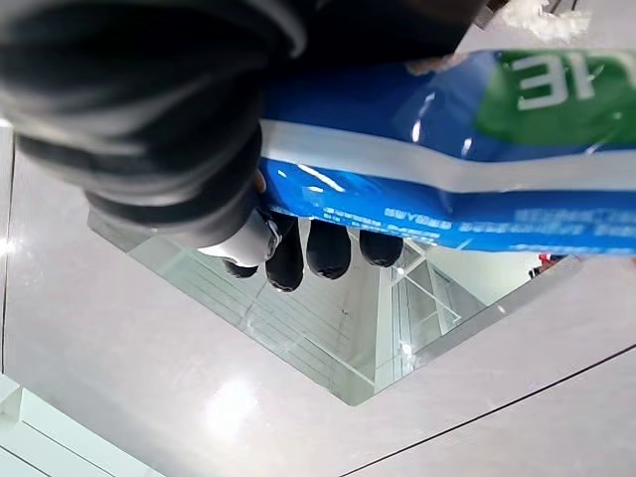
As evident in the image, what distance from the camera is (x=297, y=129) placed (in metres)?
0.078

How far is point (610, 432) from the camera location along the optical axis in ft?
1.956

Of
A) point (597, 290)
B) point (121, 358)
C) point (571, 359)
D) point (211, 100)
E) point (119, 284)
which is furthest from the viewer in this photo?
point (121, 358)

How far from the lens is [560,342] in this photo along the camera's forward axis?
1.704ft

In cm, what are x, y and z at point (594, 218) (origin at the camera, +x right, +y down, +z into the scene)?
(5.7, -0.7, 6.1)

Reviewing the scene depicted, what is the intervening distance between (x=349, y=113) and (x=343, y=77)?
0.035 ft

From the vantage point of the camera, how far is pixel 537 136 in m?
0.062

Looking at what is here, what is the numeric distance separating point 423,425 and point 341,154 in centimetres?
76.3

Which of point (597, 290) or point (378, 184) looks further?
point (597, 290)

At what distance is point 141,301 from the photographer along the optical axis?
0.712 m

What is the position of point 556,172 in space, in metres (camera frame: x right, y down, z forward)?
(0.050, -0.016, 0.062)

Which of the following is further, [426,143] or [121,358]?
[121,358]

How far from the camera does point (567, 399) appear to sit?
57.7cm

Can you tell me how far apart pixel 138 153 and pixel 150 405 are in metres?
1.039

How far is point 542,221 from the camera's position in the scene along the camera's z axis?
0.212 ft

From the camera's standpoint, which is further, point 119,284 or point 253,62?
point 119,284

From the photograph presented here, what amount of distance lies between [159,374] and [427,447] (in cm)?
68.2

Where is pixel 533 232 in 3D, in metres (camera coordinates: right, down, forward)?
(0.049, -0.004, 0.066)

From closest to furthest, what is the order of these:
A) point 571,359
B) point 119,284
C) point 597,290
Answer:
point 597,290 < point 571,359 < point 119,284

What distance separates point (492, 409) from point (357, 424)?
0.286 m

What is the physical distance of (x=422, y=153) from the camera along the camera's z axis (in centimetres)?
6.7

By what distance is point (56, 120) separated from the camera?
0.174 feet
